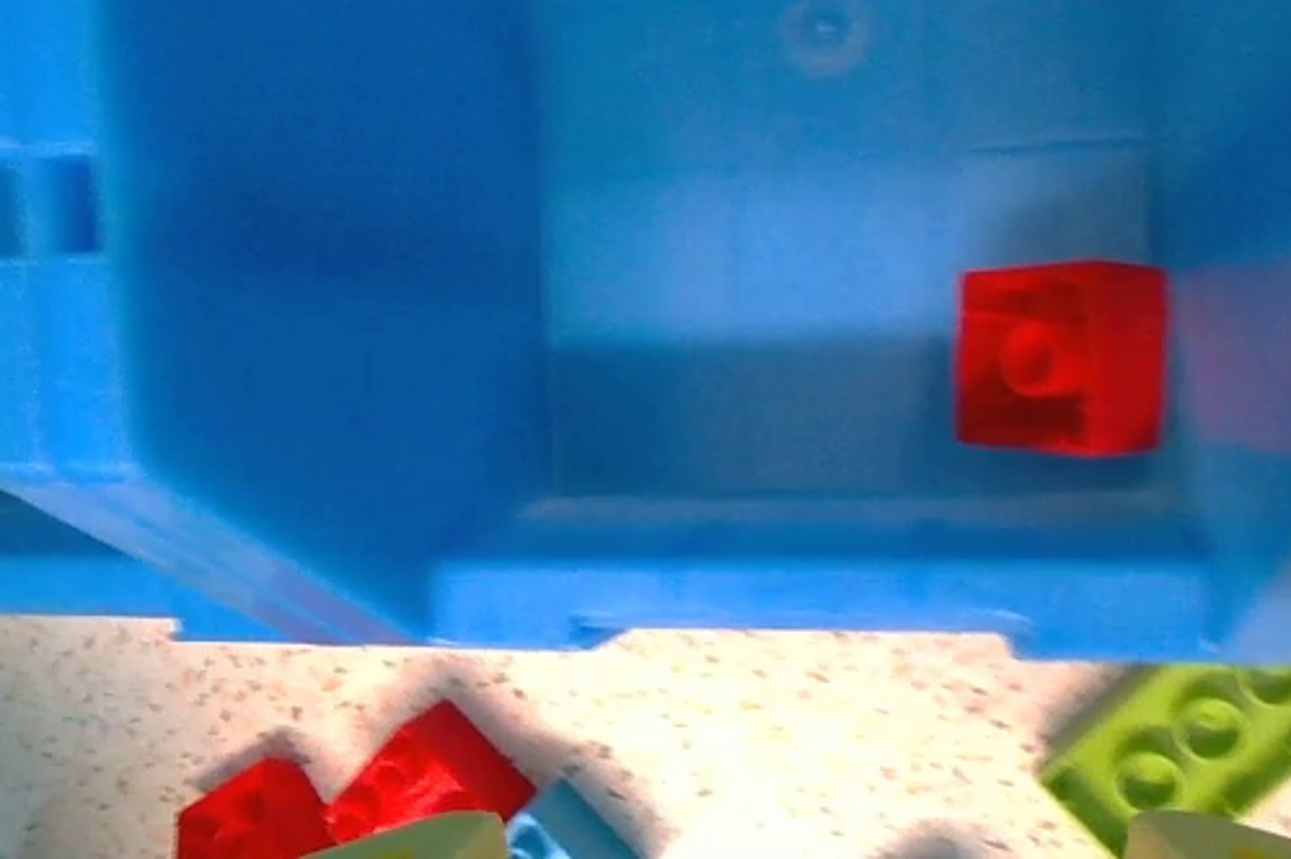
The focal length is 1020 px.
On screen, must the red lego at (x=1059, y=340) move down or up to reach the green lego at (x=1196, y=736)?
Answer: down
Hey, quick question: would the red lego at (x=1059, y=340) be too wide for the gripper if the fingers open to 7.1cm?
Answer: no
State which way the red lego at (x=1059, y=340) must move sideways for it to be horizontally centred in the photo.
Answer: left
